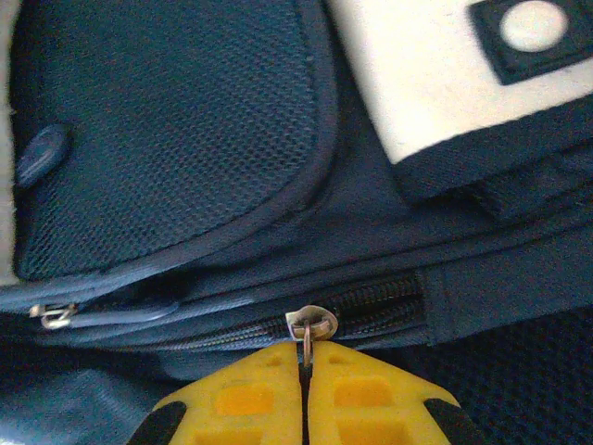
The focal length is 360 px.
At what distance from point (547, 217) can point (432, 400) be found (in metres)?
0.063

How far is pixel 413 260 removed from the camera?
0.098 meters

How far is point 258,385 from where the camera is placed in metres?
0.070

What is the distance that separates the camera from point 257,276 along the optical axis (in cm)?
10.3

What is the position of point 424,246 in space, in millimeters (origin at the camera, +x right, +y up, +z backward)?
(34, -7, -99)

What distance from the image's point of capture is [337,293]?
10.1cm

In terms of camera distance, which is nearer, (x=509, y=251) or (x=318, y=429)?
(x=318, y=429)

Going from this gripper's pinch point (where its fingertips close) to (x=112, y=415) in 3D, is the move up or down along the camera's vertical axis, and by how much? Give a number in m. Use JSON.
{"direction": "down", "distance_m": 0.024}

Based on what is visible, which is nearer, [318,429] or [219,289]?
[318,429]

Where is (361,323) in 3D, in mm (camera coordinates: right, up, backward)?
(17, -27, -98)

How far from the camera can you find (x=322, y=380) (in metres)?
0.070

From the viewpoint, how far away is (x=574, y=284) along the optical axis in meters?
0.094

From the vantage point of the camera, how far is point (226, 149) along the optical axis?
101 mm

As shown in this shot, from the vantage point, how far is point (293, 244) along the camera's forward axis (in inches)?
4.02

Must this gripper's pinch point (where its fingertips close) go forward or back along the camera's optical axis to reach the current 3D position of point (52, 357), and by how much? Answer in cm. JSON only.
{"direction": "forward", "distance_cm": 2.4}

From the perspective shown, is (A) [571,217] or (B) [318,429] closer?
(B) [318,429]

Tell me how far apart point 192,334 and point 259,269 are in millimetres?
30

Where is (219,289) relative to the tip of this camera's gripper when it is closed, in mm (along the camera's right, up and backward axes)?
(-24, 16, -11)

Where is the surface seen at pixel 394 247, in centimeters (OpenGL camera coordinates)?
(2.6, -0.7, -9.9)

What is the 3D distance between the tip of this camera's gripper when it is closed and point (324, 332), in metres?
0.009

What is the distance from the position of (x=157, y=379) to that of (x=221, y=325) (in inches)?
1.25

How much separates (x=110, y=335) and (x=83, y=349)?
0.67 inches

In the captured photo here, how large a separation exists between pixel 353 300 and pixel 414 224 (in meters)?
0.027

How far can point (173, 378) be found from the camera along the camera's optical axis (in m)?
0.116

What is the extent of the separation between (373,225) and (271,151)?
0.114 feet
